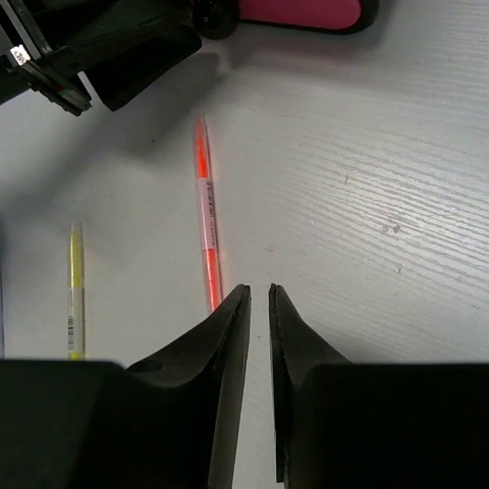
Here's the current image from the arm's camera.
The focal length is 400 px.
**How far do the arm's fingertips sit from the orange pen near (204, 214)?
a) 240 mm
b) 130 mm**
b

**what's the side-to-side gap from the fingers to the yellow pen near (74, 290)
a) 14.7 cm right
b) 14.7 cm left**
b

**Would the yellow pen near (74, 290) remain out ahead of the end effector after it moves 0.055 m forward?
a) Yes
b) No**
a

